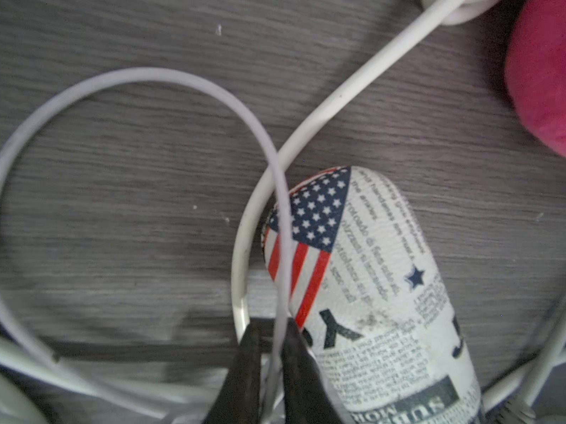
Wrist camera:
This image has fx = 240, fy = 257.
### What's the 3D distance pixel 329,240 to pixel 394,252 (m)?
0.022 m

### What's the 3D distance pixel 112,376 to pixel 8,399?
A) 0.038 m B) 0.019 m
A)

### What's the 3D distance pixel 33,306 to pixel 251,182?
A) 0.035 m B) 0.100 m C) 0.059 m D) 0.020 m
B)

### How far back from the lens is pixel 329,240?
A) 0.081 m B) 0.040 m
A)

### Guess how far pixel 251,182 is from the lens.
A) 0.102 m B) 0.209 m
A)

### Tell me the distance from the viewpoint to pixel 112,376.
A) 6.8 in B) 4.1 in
B)

